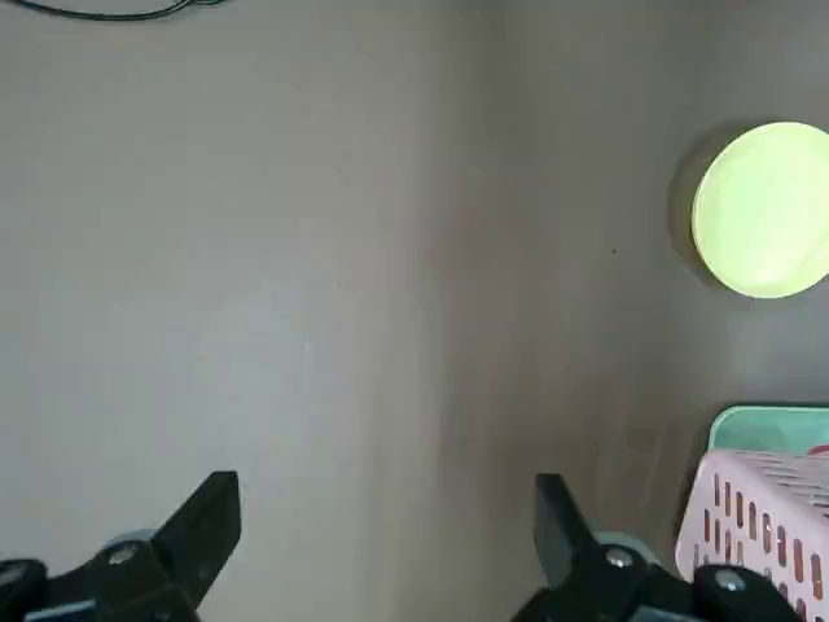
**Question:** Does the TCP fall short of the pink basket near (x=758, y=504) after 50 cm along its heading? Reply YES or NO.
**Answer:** NO

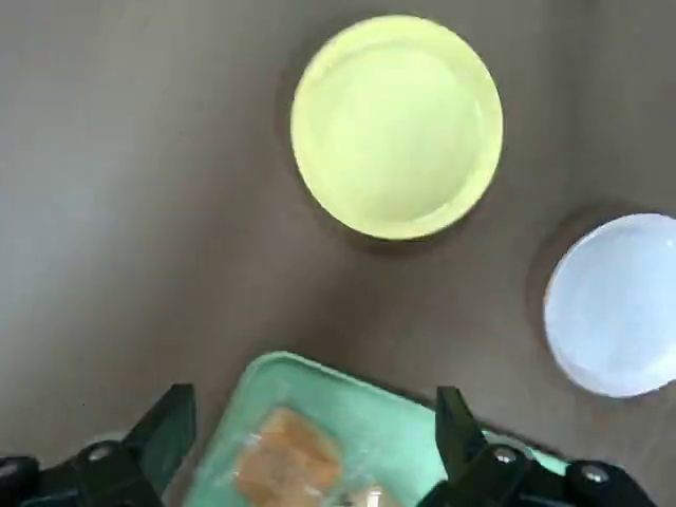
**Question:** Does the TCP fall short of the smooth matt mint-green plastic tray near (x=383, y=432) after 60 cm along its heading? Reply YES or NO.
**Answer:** NO

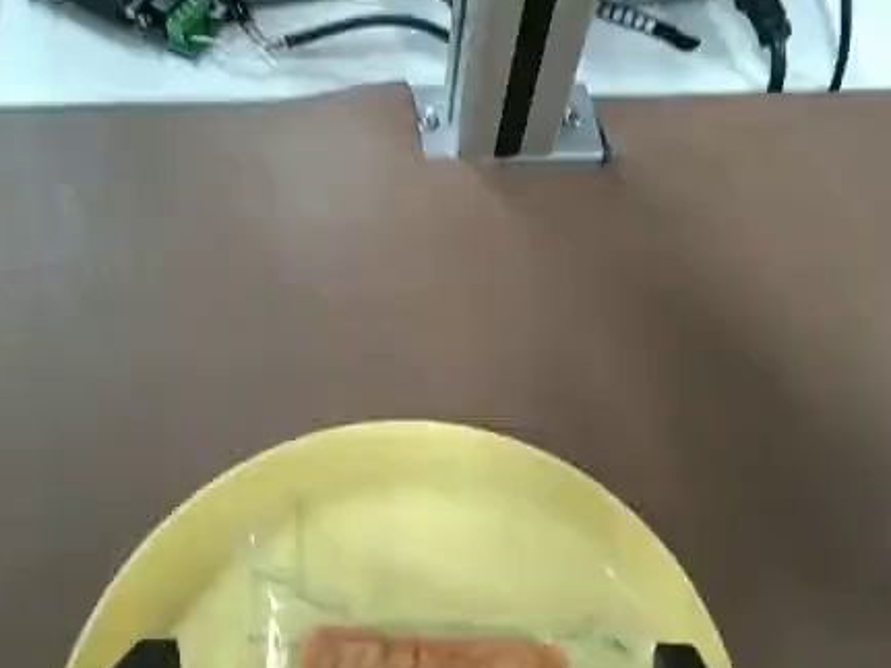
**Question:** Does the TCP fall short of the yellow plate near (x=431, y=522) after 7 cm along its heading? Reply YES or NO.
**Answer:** YES

